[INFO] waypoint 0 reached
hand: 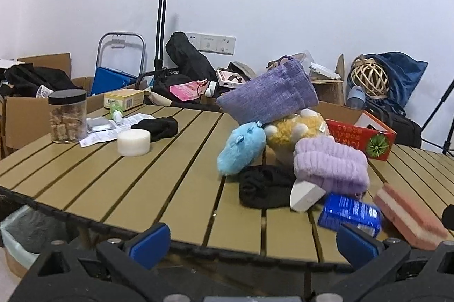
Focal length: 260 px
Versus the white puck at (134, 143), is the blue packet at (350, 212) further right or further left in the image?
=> right
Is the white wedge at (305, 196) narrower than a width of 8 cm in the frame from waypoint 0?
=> Yes.
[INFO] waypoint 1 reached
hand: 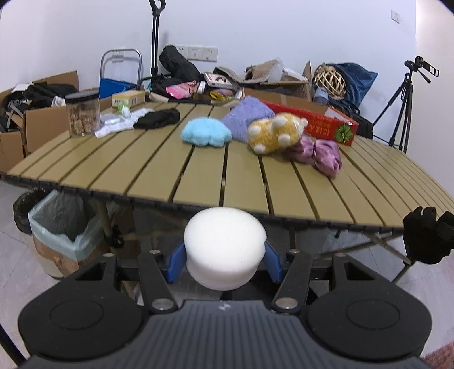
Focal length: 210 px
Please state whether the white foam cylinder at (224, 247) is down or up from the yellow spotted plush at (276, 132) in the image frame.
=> down
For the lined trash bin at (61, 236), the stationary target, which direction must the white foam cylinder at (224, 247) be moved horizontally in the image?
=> left
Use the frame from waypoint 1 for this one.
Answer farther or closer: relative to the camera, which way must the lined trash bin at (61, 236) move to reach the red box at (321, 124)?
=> farther
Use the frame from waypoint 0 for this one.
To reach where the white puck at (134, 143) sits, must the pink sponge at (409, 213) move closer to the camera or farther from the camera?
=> farther
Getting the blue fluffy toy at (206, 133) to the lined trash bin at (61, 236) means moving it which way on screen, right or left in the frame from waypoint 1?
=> left
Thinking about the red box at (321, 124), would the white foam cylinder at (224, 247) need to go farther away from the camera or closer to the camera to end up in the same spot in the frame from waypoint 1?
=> farther
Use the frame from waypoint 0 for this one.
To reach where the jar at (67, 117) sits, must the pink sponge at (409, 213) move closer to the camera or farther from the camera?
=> farther
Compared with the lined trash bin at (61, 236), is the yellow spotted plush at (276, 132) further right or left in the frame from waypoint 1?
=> right
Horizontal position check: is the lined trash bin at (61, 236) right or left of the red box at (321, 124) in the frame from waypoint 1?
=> left
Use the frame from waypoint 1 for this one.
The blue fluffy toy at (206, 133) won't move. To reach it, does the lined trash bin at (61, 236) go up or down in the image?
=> up
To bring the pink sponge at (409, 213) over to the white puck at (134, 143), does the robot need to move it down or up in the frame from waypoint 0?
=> up
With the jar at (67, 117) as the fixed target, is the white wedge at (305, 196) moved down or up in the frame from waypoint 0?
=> up
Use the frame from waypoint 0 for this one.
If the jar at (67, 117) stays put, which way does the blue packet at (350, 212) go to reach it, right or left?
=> left
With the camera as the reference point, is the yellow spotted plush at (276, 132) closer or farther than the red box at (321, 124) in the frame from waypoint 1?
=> closer
